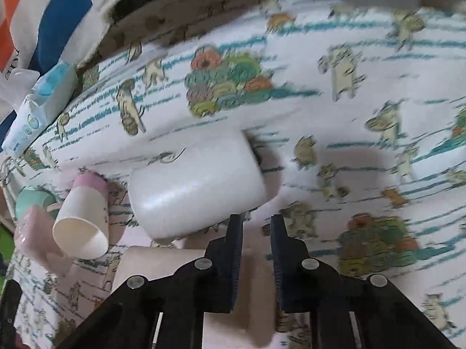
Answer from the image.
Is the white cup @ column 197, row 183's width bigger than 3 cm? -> Yes
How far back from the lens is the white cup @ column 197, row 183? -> About 171 mm
